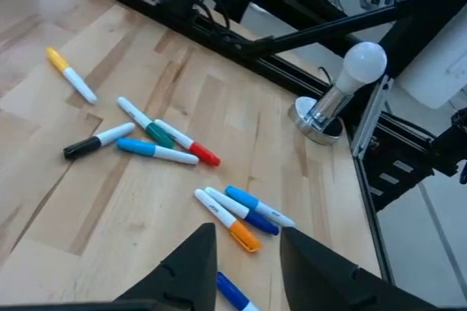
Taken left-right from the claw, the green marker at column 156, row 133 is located 8.4 cm left.
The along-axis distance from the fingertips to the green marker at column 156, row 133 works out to 25.6 cm.
